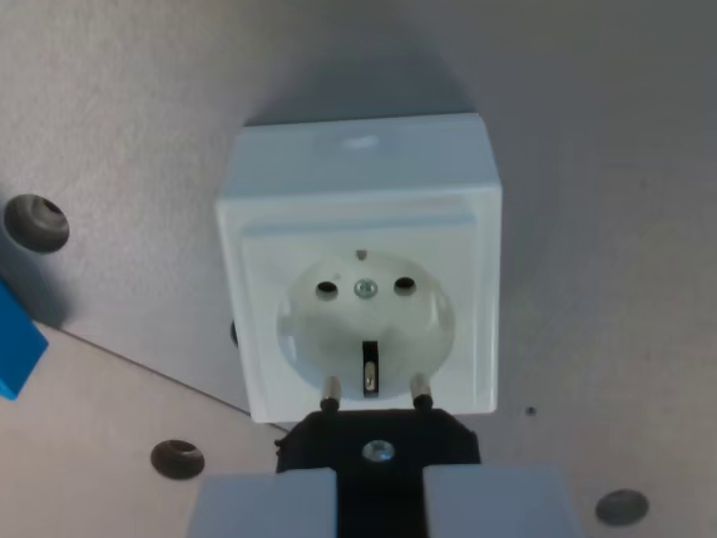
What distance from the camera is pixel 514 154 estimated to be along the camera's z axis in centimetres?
20.2

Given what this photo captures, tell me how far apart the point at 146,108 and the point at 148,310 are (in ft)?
0.195

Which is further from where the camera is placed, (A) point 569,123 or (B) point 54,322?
(B) point 54,322

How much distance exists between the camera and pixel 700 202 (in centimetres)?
20.8

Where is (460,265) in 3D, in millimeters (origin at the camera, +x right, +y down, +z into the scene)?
(21, -1, 163)

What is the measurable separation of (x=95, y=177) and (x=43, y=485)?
0.115m

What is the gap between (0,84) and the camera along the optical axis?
0.197 meters

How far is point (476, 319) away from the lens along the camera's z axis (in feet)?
0.555

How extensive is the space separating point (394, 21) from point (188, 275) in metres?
0.088

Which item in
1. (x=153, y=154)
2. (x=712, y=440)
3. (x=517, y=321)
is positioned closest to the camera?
(x=153, y=154)

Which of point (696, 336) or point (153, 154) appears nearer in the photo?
point (153, 154)

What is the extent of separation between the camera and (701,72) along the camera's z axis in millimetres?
192

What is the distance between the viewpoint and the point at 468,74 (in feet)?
0.633

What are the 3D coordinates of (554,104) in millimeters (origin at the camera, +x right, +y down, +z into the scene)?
(48, -40, 196)

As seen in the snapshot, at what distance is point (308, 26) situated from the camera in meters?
0.188

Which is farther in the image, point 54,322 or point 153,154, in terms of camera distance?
point 54,322

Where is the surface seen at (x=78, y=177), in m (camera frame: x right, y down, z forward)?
(-0.073, -0.024, 0.208)

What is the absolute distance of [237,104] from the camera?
198 mm

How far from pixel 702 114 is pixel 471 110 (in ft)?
0.184

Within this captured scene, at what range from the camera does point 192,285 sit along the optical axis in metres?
0.223

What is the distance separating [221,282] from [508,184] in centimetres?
8.3

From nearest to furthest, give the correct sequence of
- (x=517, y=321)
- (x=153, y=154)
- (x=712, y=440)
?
(x=153, y=154) < (x=517, y=321) < (x=712, y=440)

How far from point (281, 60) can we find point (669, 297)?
124 millimetres
